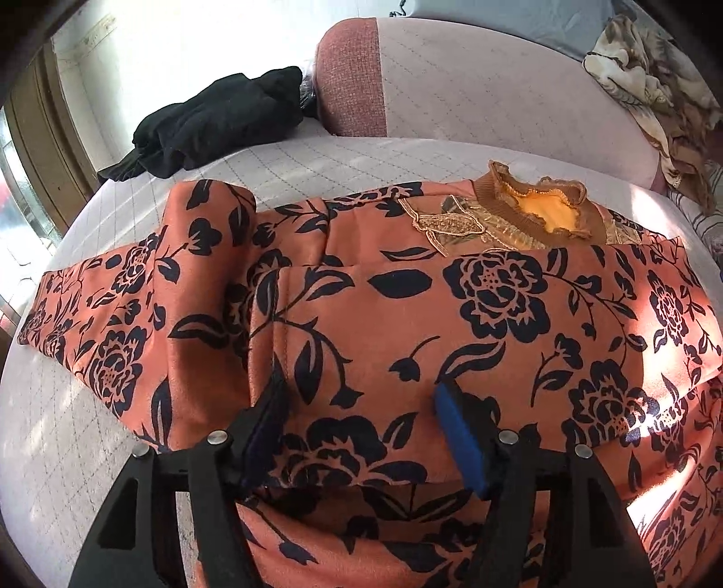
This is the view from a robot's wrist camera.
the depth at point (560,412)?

10.6 cm

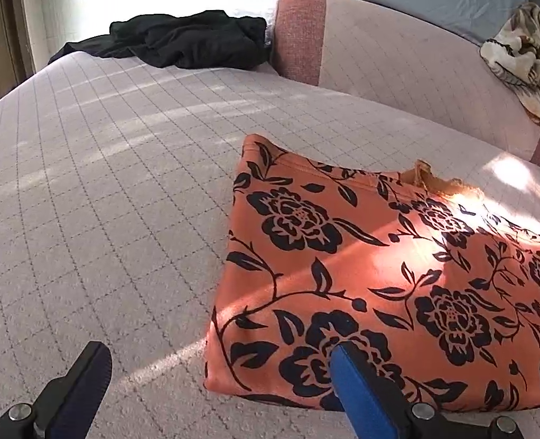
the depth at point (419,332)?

19.9 cm

